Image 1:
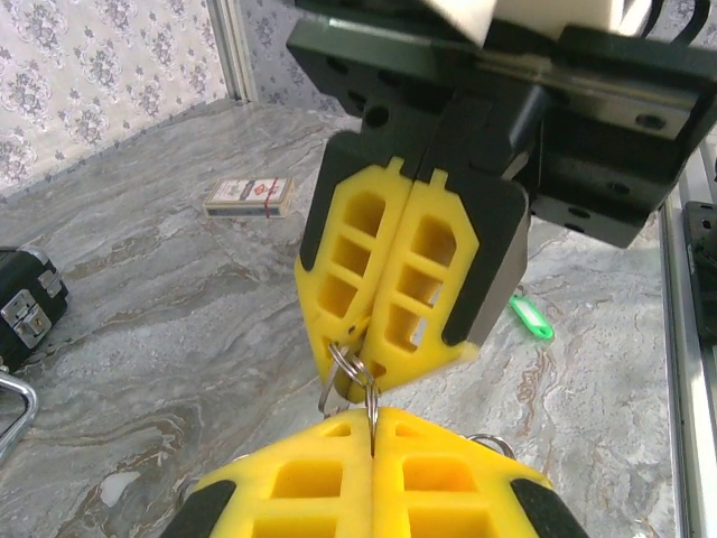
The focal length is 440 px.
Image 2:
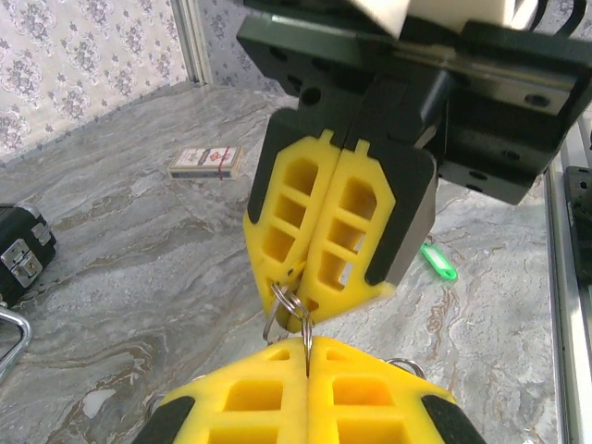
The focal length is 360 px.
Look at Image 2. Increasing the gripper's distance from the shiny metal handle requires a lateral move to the right.
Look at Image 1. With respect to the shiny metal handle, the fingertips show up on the right side of the frame.
